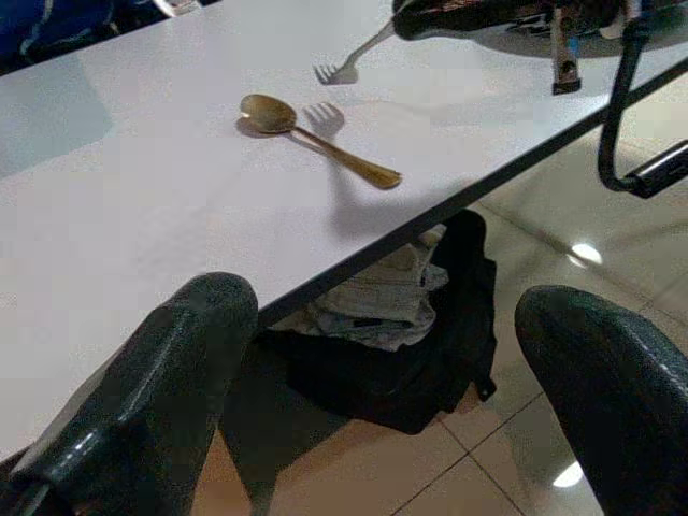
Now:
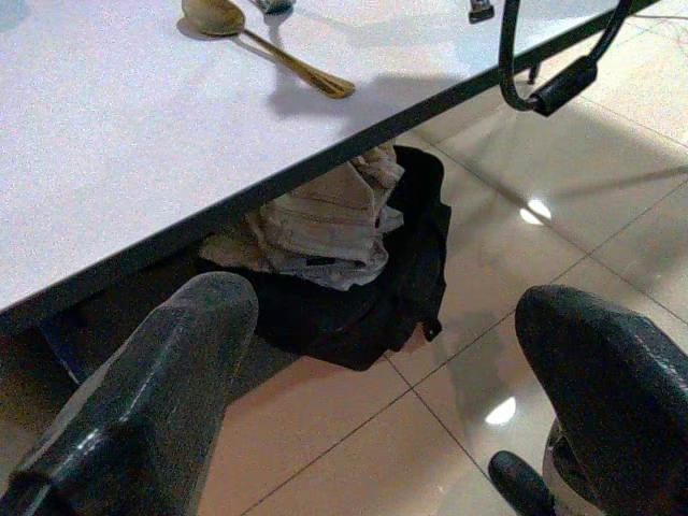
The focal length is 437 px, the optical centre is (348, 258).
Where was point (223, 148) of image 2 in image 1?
[281, 242]
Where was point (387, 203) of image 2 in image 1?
[431, 261]
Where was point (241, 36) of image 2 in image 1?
[293, 132]
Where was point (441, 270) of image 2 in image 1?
[490, 327]
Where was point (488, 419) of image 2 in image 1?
[551, 487]
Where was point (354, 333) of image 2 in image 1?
[404, 395]
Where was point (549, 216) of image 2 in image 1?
[602, 265]
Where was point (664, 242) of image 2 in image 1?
out of view
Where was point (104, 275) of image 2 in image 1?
hidden
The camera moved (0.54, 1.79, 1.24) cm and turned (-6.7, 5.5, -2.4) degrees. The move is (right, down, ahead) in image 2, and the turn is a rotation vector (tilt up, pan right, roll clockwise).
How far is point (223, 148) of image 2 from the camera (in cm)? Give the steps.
Match in image 1: (281, 242)
Lens distortion: small
Corrected for the turn = (281, 242) rotated by (6.7, -5.5, 2.4) degrees = (238, 186)
Shift in y = 186 - 148 = 38 px
Pixels from centre = 186 - 258 = -72 px
Depth = (focal length * move down - pixels from centre * move ahead) / shift = (437 * 1.79 - (-72) * 1.24) / 38 = (782.23 - (-89.28)) / 38 = 871.51 / 38 = 22.9 cm
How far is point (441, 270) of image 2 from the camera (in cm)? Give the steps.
Match in image 1: (490, 327)
Lens distortion: small
Corrected for the turn = (490, 327) rotated by (6.7, -5.5, 2.4) degrees = (442, 279)
Shift in y = 279 - 270 = 9 px, too small to triangulate
Estimated depth ≈ 92.8 cm
